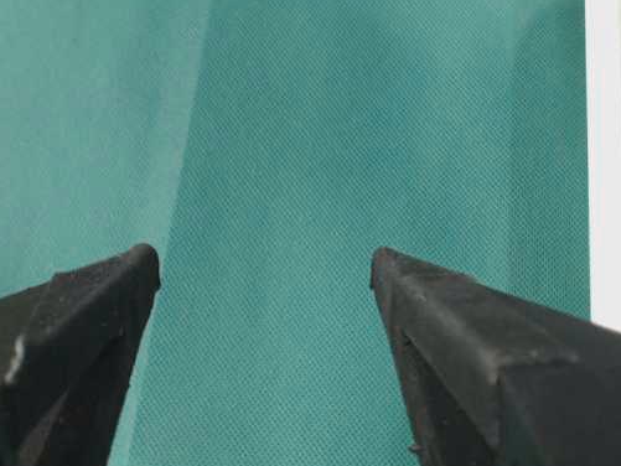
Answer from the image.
- What is the distance between the camera and the surface at (145, 397) (cm)?
- Roughly 25.2 cm.
- Give the 3D distance separating the surface at (145, 397) and the surface at (611, 221). Report lengths in cm.
- Roughly 14.9 cm.
- Estimate depth: the surface at (343, 420). Report lengths in cm.
- Roughly 25.3 cm.
- How long would a straight line from the surface at (363, 281) to the surface at (467, 109) be (cm)?
- Roughly 7.4 cm.
- Using depth, how far is the surface at (438, 56) from the surface at (343, 420) (cm)?
- Roughly 13.4 cm.
- For my depth test, please say which of the surface at (611, 221) and the surface at (467, 109) is the farther object.
- The surface at (467, 109).
- Give me the depth of the surface at (363, 281). Report lengths in cm.
- Roughly 26.7 cm.
